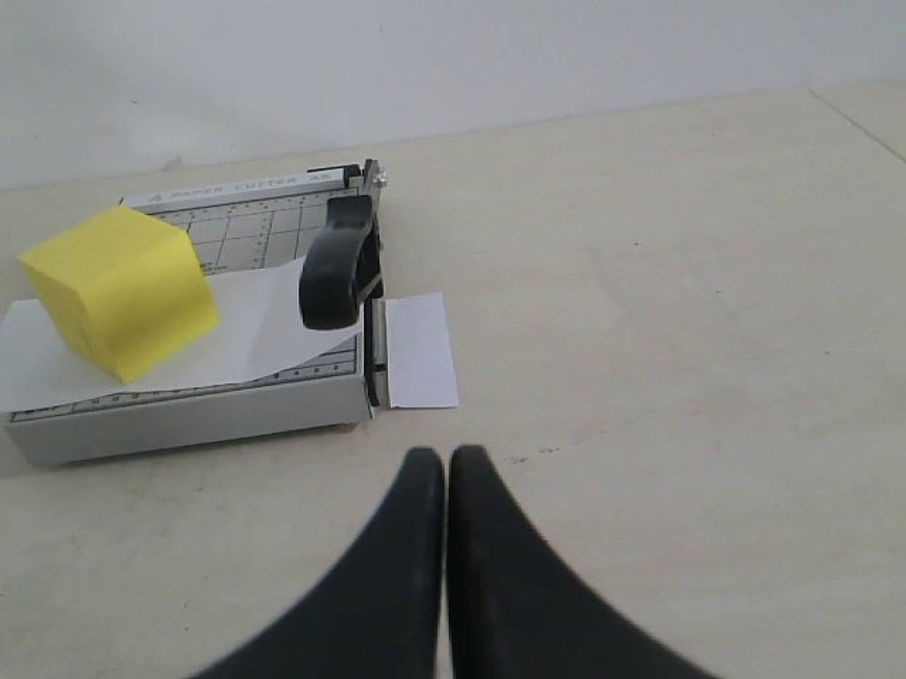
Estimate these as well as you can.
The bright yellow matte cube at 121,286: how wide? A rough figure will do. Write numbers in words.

eighty-one millimetres

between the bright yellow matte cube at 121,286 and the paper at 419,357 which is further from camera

the paper

